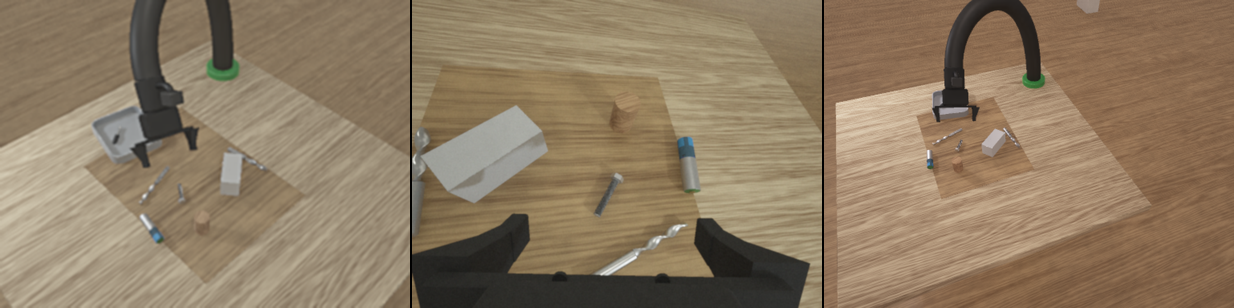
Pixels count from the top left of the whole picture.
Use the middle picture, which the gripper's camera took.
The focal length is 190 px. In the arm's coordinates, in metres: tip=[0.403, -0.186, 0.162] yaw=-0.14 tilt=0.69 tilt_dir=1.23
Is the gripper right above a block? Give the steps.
Block: at (487, 155)
Going straight down, the gripper lands at: (600, 236)
Error right in the picture ~ -0.099 m
Error up in the picture ~ 0.055 m
Picture right, in the arm's axes = (cos(yaw), sin(yaw)) = (cos(-0.14), sin(-0.14)) = (0.990, -0.140)
Picture up, in the arm's axes = (-sin(yaw), cos(yaw)) = (0.140, 0.990)
Move = error right * picture right + error up * picture up = -0.099 * (0.990, -0.140) + 0.055 * (0.140, 0.990) = (-0.090, 0.068) m
Goal = tip + move = (0.403, -0.186) + (-0.090, 0.068) = (0.313, -0.118) m
Length of the move = sqrt((-0.090)**2 + 0.068**2) = 0.113 m
Lined up (within 0.02 m)? 0.113 >= 0.02, so no
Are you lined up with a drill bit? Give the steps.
Drill bit: at (637, 252)
Going straight down, the gripper lands at: (600, 236)
Error right in the picture ~ 0.033 m
Error up in the picture ~ -0.013 m
Picture right, in the arm's axes = (cos(yaw), sin(yaw)) = (cos(-0.14), sin(-0.14)) = (0.990, -0.140)
Picture up, in the arm's axes = (-sin(yaw), cos(yaw)) = (0.140, 0.990)
Move = error right * picture right + error up * picture up = 0.033 * (0.990, -0.140) + (-0.013) * (0.140, 0.990) = (0.031, -0.017) m
Goal = tip + move = (0.403, -0.186) + (0.031, -0.017) = (0.434, -0.203) m
Length of the move = sqrt(0.031**2 + (-0.017)**2) = 0.035 m
Lined up (within 0.02 m)? 0.035 >= 0.02, so no
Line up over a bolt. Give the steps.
Bolt: at (608, 193)
Going straight down, the gripper lands at: (600, 236)
Error right in the picture ~ 0.005 m
Error up in the picture ~ 0.039 m
Picture right, in the arm's axes = (cos(yaw), sin(yaw)) = (cos(-0.14), sin(-0.14)) = (0.990, -0.140)
Picture up, in the arm's axes = (-sin(yaw), cos(yaw)) = (0.140, 0.990)
Move = error right * picture right + error up * picture up = 0.005 * (0.990, -0.140) + 0.039 * (0.140, 0.990) = (0.010, 0.038) m
Goal = tip + move = (0.403, -0.186) + (0.010, 0.038) = (0.413, -0.148) m
Length of the move = sqrt(0.010**2 + 0.038**2) = 0.039 m
Lined up before moving (within 0.02 m)? 0.039 >= 0.02, so no
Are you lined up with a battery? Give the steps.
Battery: at (688, 165)
Going straight down, the gripper lands at: (600, 236)
Error right in the picture ~ 0.092 m
Error up in the picture ~ 0.075 m
Picture right, in the arm's axes = (cos(yaw), sin(yaw)) = (cos(-0.14), sin(-0.14)) = (0.990, -0.140)
Picture up, in the arm's axes = (-sin(yaw), cos(yaw)) = (0.140, 0.990)
Move = error right * picture right + error up * picture up = 0.092 * (0.990, -0.140) + 0.075 * (0.140, 0.990) = (0.102, 0.061) m
Goal = tip + move = (0.403, -0.186) + (0.102, 0.061) = (0.505, -0.125) m
Length of the move = sqrt(0.102**2 + 0.061**2) = 0.119 m
Lined up (within 0.02 m)? 0.119 >= 0.02, so no
